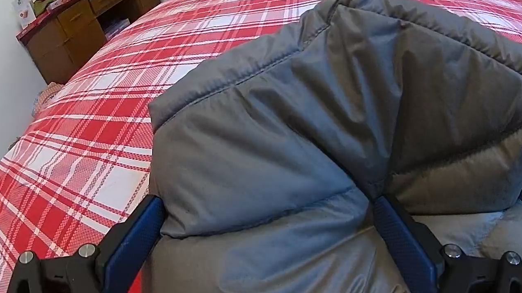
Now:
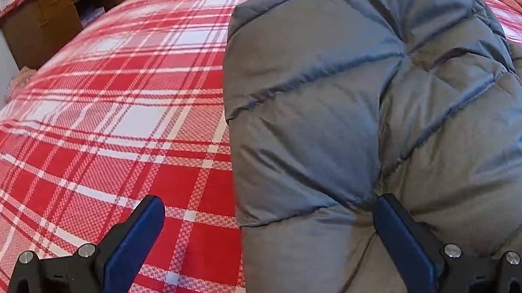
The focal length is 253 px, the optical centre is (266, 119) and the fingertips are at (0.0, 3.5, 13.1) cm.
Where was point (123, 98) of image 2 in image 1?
[108, 155]
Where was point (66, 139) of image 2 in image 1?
[58, 198]
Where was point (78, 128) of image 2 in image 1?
[67, 187]
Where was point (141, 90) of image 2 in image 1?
[125, 146]
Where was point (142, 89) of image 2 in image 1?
[126, 145]
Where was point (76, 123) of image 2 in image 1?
[66, 180]
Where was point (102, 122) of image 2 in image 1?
[87, 183]
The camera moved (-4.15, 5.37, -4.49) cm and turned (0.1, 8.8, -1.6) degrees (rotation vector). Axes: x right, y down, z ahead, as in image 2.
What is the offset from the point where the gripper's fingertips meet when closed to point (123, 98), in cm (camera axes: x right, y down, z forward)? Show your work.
In image 1: (108, 155)
Lens distortion: too large to triangulate
Depth: about 23.4 cm
Right of the camera: about -14.9 cm
Down from the camera: about -2.2 cm
From the fingertips = (right, down, depth) - fingertips = (-14.9, -2.2, 23.4) - (0.0, 3.5, 13.1) = (-14.9, -5.7, 10.3) cm
Is that point where the fingertips would close? no
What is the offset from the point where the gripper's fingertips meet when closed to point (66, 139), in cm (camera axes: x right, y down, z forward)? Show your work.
In image 1: (58, 198)
Lens distortion: too large to triangulate
Depth: about 19.2 cm
Right of the camera: about -19.8 cm
Down from the camera: about 2.0 cm
From the fingertips = (right, down, depth) - fingertips = (-19.8, 2.0, 19.2) - (0.0, 3.5, 13.1) = (-19.8, -1.5, 6.1) cm
Is that point where the fingertips would close? no
